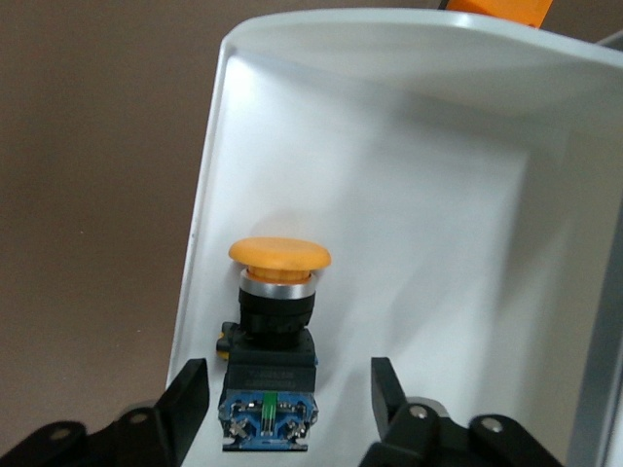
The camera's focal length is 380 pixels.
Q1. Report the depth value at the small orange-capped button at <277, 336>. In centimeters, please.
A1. 13.8 centimeters.

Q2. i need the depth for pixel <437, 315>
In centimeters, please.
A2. 17.5 centimeters.

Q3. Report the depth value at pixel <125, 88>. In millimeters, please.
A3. 350 millimeters.

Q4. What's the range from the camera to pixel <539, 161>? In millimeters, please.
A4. 168 millimeters.

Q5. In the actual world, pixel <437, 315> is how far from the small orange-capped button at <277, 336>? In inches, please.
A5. 3.1 inches.

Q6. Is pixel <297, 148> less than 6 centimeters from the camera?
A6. No.

